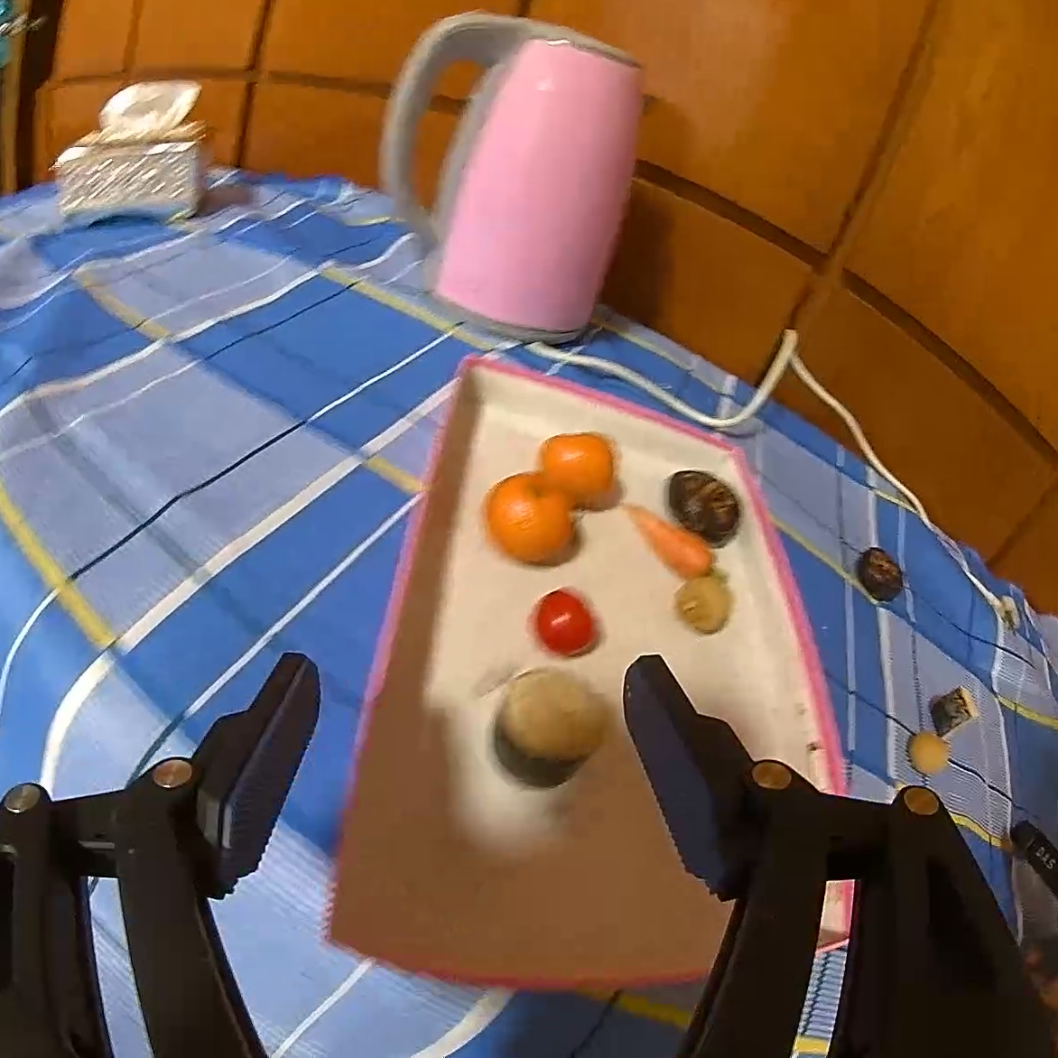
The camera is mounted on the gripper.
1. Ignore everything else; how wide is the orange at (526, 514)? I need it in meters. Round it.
0.04 meters.
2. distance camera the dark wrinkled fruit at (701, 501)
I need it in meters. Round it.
0.29 meters.
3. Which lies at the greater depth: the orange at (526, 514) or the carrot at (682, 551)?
The carrot.
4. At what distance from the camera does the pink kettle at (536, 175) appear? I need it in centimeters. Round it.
33 centimeters.
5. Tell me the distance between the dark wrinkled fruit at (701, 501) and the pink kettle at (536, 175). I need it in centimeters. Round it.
24 centimeters.
